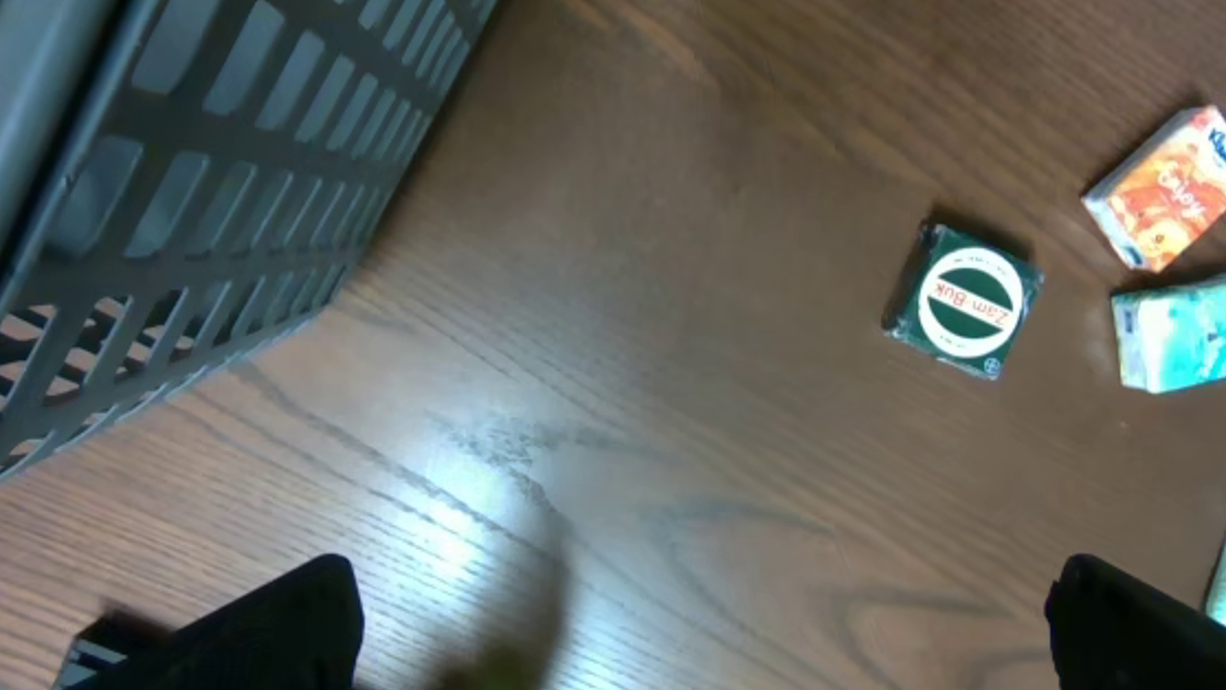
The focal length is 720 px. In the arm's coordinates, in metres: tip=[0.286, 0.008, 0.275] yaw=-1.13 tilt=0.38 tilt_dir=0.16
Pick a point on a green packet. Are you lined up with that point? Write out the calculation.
Green packet: at (965, 304)
Going straight down, the gripper lands at: (637, 361)
Gap right in the image ≈ 0.166 m
Gap up in the image ≈ 0.032 m
Image right, in the arm's axes = (cos(yaw), sin(yaw)) = (cos(-1.13), sin(-1.13)) = (0.427, -0.904)
Image up, in the arm's axes = (-sin(yaw), cos(yaw)) = (0.904, 0.427)
Move = gap right × image right + gap up × image up = 0.166 × (0.427, -0.904) + 0.032 × (0.904, 0.427) = (0.100, -0.136) m
New position = tip + move = (0.286, 0.008) + (0.100, -0.136) = (0.386, -0.128) m
Length of the move = √(0.100² + (-0.136)²) = 0.169 m
Lined up (within 0.02 m)? 0.169 ≥ 0.02, so no
